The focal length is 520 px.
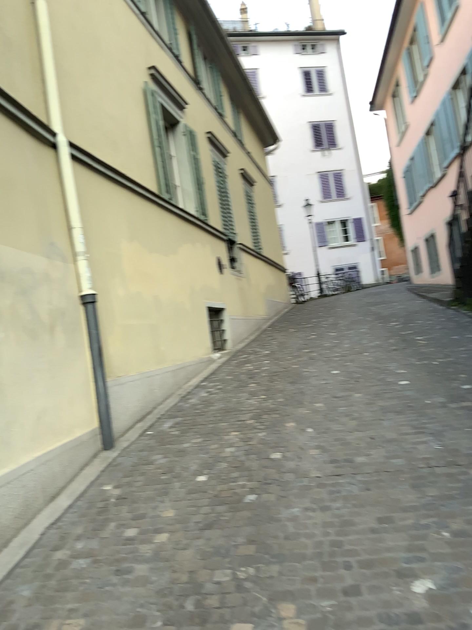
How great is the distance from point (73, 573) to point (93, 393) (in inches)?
84.3

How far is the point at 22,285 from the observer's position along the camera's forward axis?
12.3ft

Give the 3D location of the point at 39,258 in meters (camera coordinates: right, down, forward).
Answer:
(-1.54, -0.43, 4.07)

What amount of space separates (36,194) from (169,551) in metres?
2.95

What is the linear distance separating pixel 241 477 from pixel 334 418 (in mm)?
1357

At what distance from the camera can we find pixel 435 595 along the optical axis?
86.0 inches

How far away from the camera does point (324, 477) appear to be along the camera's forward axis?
3.49 m

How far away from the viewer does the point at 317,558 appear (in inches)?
101

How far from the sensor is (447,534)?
2.63 metres

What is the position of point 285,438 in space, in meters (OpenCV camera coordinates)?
(0.40, 1.04, 4.36)

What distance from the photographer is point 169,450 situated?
443 centimetres

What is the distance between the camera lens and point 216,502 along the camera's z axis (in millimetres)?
3316

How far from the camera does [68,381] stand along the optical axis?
14.0ft

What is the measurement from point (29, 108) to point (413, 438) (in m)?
4.14

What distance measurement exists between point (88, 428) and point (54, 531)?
1.31 m

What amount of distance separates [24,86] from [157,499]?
3.55 metres

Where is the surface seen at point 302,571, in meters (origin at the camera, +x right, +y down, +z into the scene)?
(0.31, 1.22, 2.47)

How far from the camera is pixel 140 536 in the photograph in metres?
2.99
